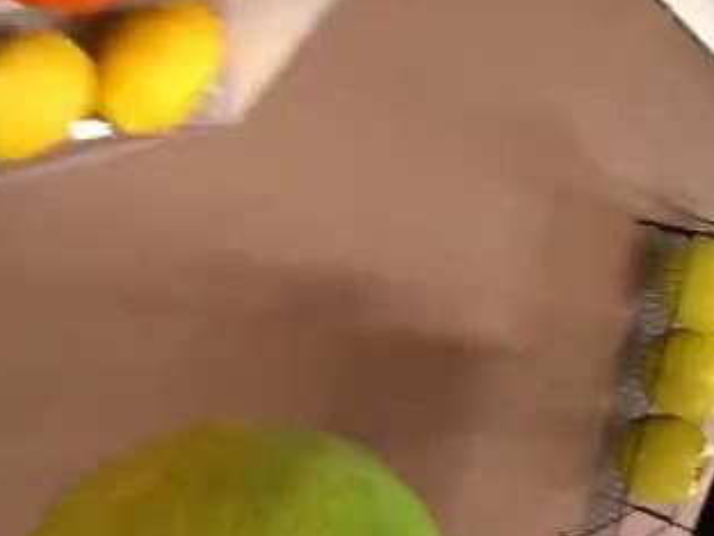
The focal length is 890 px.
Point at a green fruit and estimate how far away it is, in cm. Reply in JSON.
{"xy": [694, 370], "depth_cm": 96.0}
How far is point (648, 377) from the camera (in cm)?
107.9
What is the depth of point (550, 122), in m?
0.79
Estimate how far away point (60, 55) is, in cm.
39.0
